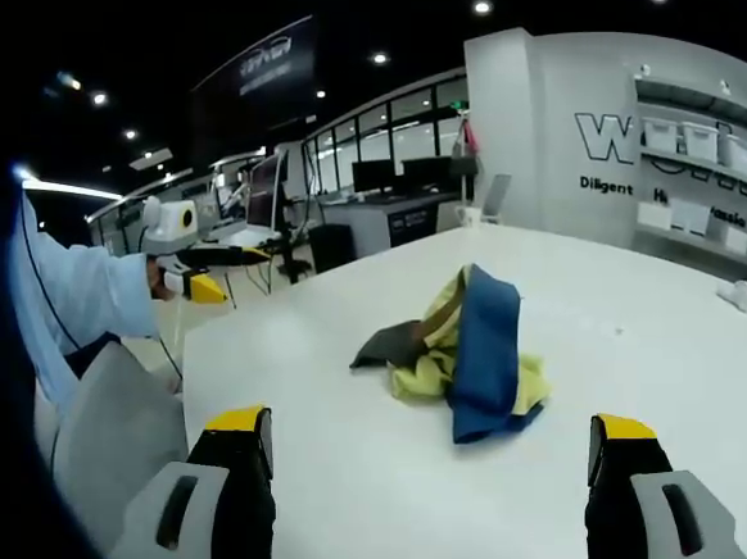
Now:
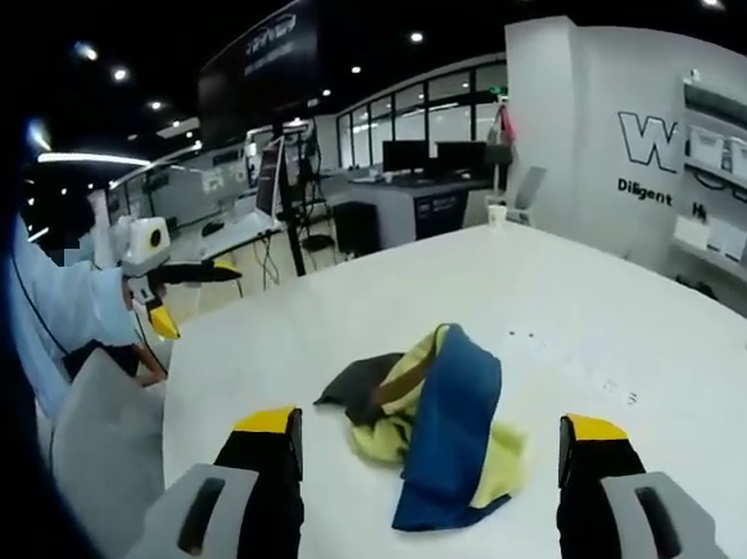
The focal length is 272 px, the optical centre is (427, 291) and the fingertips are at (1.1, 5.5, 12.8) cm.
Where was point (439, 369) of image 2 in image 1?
[471, 297]
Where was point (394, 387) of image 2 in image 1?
[432, 322]
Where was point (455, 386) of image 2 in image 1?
[487, 307]
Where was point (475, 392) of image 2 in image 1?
[503, 312]
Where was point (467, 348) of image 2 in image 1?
[490, 281]
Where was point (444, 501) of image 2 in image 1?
[492, 411]
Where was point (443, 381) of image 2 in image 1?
[477, 305]
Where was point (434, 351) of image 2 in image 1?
[463, 286]
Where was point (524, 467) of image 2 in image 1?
[545, 384]
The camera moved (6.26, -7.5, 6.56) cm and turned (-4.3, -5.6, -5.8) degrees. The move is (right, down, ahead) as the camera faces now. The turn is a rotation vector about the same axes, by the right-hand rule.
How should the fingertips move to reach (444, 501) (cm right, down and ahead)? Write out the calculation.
Match in image 1: (492, 411)
Lens distortion: too large to triangulate
Depth by eye: about 18.2 cm
Right of the camera: about 1.5 cm
Down from the camera: about 18.1 cm
Offset = (right, down, depth) - fingertips = (1.5, 18.1, 18.2) - (1.1, 5.5, 12.8) = (0.4, 12.6, 5.4) cm
Is that point where the fingertips would close? no
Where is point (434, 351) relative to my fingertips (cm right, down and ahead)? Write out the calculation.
Match in image 1: (463, 286)
Lens distortion: small
Corrected for the turn = (463, 286) rotated by (4.3, 5.6, 5.8) degrees = (492, 270)
Parallax in y = 270 - 351 = -81 px
Pixels from centre = 270 - 291 = -21 px
Depth = (focal length * move down - pixels from centre * move ahead) / parallax = (272 * (-7.5) - (-21) * 6.56) / (-81) = (-2040 - (-137.76)) / (-81) = -1902.24 / (-81) = 23.5 cm
Right of the camera = (x - centre x) * depth / focal length = (434 - 427) * 23.5 / 272 = 0.6 cm
Down from the camera = (y - centre y) * depth / focal length = (351 - 291) * 23.5 / 272 = 5.2 cm
Offset = (right, down, depth) - fingertips = (0.6, 5.2, 23.5) - (1.1, 5.5, 12.8) = (-0.5, -0.3, 10.7) cm
Is that point where the fingertips would close? no
